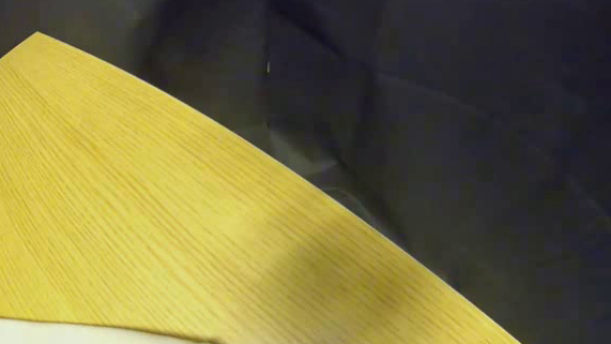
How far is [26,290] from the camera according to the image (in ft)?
0.431

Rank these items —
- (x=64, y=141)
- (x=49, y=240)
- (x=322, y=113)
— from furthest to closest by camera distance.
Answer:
(x=322, y=113), (x=64, y=141), (x=49, y=240)

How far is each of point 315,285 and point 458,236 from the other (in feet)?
1.754

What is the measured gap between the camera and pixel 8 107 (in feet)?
0.727

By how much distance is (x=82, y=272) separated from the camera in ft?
0.458

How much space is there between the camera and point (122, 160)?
0.179 meters

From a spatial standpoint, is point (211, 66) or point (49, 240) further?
point (211, 66)

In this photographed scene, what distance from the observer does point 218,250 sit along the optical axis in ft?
0.490

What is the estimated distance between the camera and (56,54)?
26.1cm

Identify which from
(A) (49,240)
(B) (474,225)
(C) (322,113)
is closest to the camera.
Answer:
(A) (49,240)

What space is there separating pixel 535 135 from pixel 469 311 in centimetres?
32.6

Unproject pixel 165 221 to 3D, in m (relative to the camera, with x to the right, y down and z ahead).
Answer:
(-0.069, 0.025, 0.157)

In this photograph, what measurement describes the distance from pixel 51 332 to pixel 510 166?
511mm

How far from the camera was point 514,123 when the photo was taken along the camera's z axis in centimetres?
36.6

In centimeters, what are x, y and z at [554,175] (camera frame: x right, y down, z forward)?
(31.8, -1.9, 35.7)

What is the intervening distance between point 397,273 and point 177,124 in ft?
0.500

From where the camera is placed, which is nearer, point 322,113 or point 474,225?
point 474,225

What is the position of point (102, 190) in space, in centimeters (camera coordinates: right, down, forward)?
(-11.2, 0.6, 16.8)

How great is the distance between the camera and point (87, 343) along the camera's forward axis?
0.391 feet

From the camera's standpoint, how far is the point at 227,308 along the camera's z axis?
13.4cm

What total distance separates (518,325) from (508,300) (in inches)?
3.41

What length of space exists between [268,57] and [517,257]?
0.636 m
